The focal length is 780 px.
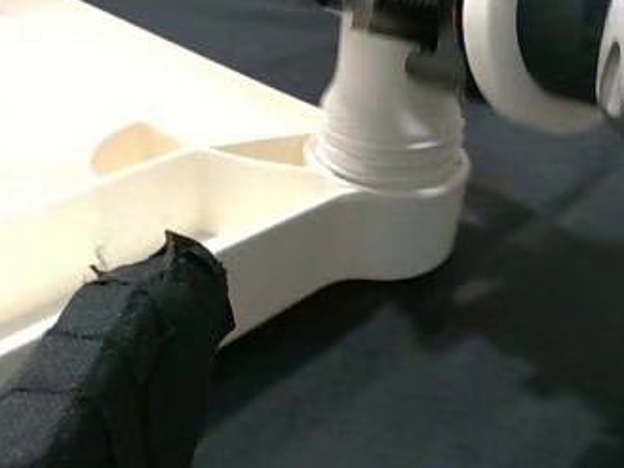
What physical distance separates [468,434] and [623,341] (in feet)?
0.276

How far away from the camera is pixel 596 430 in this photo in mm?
250

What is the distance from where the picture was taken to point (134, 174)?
0.284 meters

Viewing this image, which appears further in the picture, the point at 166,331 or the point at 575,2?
the point at 575,2

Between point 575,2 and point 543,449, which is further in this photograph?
point 543,449

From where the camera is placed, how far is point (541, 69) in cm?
18.7

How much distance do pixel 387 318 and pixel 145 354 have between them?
0.698 ft

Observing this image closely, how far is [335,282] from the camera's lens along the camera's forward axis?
1.007ft

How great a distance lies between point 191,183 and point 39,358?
225mm

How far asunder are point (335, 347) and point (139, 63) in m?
0.223

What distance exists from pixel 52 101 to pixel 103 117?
3.2cm

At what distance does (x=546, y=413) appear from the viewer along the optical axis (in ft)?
0.833

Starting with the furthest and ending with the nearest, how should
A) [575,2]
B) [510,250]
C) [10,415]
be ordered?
[510,250], [575,2], [10,415]

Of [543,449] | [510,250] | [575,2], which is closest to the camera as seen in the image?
[575,2]

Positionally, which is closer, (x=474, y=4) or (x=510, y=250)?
(x=474, y=4)

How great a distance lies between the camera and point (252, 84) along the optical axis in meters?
0.364

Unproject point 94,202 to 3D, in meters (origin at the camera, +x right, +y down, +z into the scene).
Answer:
(-0.073, -0.011, 0.274)

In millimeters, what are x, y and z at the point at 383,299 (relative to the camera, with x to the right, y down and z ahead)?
(28, 25, 298)

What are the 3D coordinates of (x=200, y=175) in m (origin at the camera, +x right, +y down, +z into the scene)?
(-0.042, -0.022, 0.303)

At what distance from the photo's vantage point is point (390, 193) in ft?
0.951

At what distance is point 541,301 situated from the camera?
303 millimetres

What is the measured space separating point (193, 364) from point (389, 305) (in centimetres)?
20.8

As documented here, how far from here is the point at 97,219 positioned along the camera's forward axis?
0.277 m
